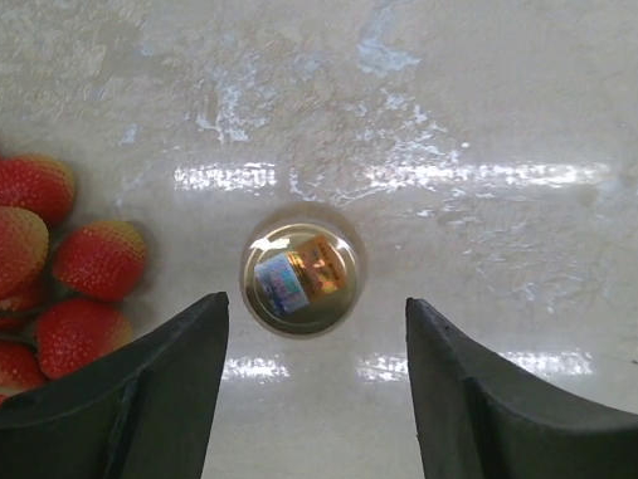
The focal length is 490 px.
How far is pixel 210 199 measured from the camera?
25.2 cm

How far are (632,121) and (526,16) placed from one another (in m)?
0.077

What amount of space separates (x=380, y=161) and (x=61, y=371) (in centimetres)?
17.2

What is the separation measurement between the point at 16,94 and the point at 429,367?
0.813ft

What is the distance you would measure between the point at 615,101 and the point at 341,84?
14.1 centimetres

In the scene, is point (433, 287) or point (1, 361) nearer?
point (1, 361)

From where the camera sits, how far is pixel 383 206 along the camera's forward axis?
24.9 cm

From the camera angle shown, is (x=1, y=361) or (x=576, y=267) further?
(x=576, y=267)

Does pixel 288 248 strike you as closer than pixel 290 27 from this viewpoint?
Yes

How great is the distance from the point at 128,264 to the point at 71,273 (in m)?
0.024

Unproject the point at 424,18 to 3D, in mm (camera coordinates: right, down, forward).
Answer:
(53, -112, 242)

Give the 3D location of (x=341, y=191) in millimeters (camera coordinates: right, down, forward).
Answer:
(12, -24, 249)

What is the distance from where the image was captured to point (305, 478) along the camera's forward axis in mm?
261

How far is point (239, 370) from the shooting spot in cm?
25.8

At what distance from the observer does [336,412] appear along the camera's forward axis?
0.258m

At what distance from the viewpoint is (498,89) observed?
24.3 centimetres

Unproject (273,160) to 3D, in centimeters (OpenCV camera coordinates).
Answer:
(-2.3, -4.0, 25.0)

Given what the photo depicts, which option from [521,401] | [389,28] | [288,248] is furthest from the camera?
[389,28]

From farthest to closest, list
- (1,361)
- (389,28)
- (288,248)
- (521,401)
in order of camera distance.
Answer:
1. (389,28)
2. (1,361)
3. (288,248)
4. (521,401)

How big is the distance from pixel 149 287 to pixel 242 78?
0.117m

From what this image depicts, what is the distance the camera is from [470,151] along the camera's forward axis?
24.6 cm

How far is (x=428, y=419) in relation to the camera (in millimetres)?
116

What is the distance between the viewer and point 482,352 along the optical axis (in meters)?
0.098
